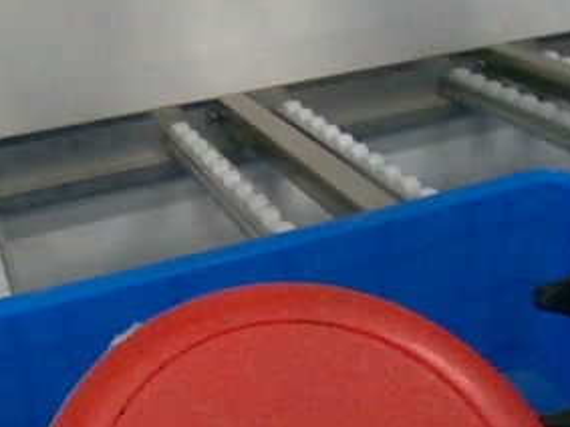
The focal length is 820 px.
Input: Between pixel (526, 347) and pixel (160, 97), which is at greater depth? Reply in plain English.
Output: It's pixel (160, 97).
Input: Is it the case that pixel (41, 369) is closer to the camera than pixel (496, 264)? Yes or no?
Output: Yes
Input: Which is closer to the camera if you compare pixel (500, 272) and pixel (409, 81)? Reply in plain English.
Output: That would be pixel (500, 272).
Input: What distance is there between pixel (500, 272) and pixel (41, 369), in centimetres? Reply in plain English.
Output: Looks like 31.4 centimetres.
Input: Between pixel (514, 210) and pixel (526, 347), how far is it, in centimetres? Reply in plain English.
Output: Somewhere around 11.5 centimetres.
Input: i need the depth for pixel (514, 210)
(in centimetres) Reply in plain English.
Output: The camera is 55.6 centimetres from pixel (514, 210).
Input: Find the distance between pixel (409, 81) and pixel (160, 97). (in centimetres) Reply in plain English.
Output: Around 41.9 centimetres.
